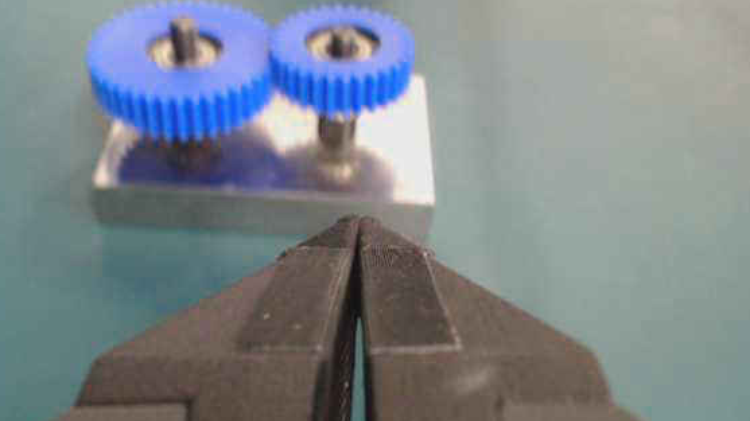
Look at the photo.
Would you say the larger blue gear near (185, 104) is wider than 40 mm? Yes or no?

yes

